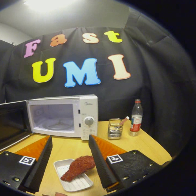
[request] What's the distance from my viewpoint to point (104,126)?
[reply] roughly 22.1 inches
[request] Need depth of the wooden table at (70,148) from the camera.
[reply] roughly 12.1 inches
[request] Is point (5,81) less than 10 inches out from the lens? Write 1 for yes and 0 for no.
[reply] 0
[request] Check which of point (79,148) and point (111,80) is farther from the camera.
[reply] point (111,80)
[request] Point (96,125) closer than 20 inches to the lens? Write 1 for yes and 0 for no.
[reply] 1
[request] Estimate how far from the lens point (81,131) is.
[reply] roughly 14.7 inches
